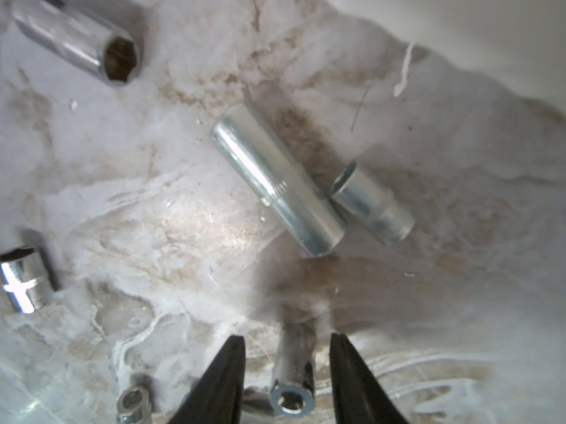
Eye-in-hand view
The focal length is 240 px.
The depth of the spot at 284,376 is 0.086 m.
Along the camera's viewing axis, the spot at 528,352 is 0.093 m out.
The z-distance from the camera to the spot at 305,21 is 0.067 m.
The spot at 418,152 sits 0.074 m from the camera.
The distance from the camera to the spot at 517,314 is 0.088 m.
